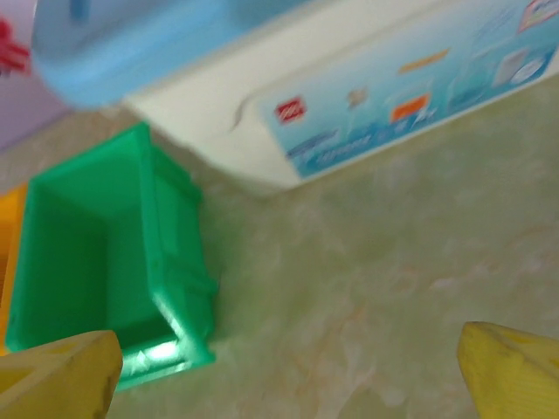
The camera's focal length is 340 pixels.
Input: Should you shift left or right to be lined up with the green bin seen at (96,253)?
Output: Confirmed: left.
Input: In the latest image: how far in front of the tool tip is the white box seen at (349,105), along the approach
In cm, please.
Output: 14.0 centimetres along the approach axis.
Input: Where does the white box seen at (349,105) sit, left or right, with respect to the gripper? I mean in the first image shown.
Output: Right for the white box seen at (349,105).
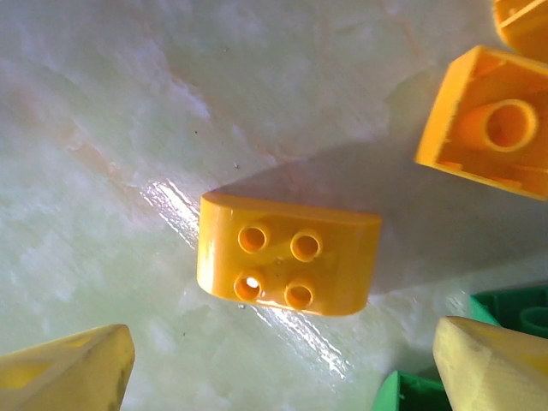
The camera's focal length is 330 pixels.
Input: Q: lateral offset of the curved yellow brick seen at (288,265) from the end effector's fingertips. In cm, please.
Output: Roughly 0.2 centimetres right for the curved yellow brick seen at (288,265).
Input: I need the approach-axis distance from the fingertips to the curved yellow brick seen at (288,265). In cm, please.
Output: It's 1.7 centimetres.
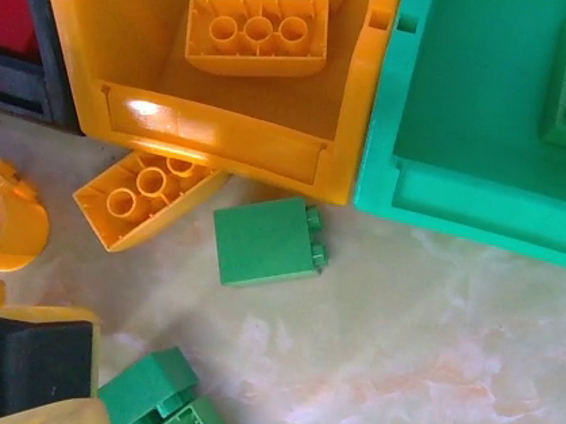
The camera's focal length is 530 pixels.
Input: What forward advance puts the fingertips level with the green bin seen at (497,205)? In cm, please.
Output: Roughly 11.8 centimetres ahead of the tips.
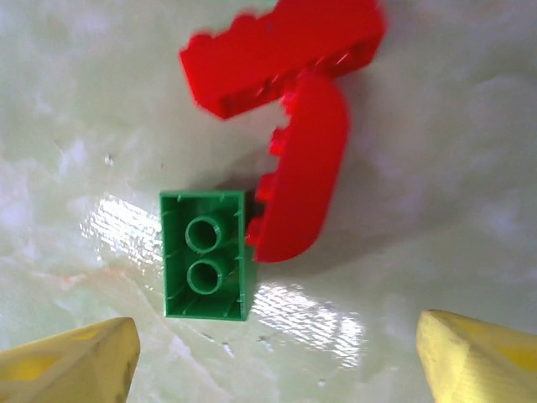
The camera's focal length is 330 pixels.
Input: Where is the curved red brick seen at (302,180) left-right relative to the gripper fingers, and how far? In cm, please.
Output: Maybe 0.8 centimetres right.
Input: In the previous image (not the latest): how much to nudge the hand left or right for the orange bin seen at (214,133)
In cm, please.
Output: My estimate is 5.8 centimetres left.
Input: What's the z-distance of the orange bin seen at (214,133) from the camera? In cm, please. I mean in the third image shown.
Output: 21.5 centimetres from the camera.
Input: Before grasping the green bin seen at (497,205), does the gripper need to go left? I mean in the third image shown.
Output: No
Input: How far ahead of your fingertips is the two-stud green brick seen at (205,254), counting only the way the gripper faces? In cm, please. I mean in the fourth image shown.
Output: That'd be 4.1 centimetres.
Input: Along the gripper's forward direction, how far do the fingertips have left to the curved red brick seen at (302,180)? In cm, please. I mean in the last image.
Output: Estimated 2.9 centimetres.
